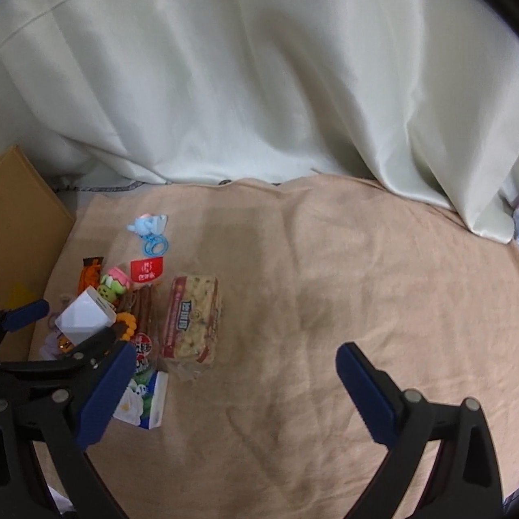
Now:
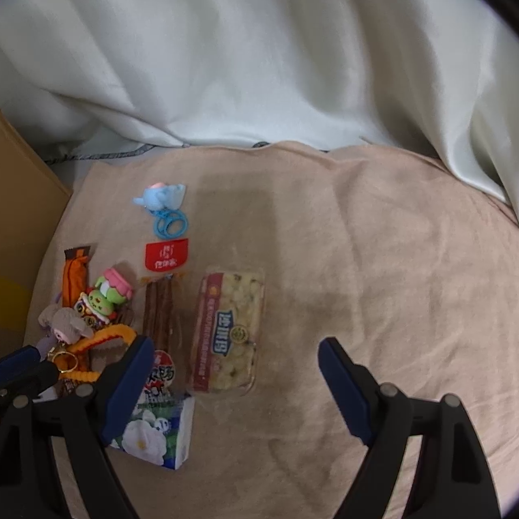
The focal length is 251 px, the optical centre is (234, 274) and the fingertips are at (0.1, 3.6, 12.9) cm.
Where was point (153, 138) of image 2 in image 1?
[142, 176]
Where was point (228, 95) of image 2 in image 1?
[200, 140]
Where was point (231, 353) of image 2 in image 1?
[189, 329]
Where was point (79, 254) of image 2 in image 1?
[94, 262]
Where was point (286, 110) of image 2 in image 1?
[248, 149]
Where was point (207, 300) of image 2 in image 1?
[175, 294]
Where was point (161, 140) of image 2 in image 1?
[149, 178]
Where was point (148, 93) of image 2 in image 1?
[138, 141]
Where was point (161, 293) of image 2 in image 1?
[144, 296]
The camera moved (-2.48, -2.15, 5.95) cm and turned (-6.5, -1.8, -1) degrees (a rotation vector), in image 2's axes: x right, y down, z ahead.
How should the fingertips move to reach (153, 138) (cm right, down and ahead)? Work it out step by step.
Same point in image 1: (142, 176)
Lens distortion: too large to triangulate
Depth ≈ 24.5 cm
Right of the camera ≈ -9.3 cm
Down from the camera ≈ -15.5 cm
From the fingertips = (right, down, depth) − fingertips = (-9.3, -15.5, 24.5) − (0.1, 3.6, 12.9) = (-9.4, -19.1, 11.6) cm
Between the fingers? no
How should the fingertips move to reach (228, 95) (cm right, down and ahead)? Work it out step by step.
Same point in image 1: (200, 140)
Lens distortion: too large to triangulate
Depth ≈ 20.8 cm
Right of the camera ≈ -0.7 cm
Down from the camera ≈ -18.1 cm
From the fingertips = (right, down, depth) − fingertips = (-0.7, -18.1, 20.8) − (0.1, 3.6, 12.9) = (-0.8, -21.7, 7.9) cm
Between the fingers? no
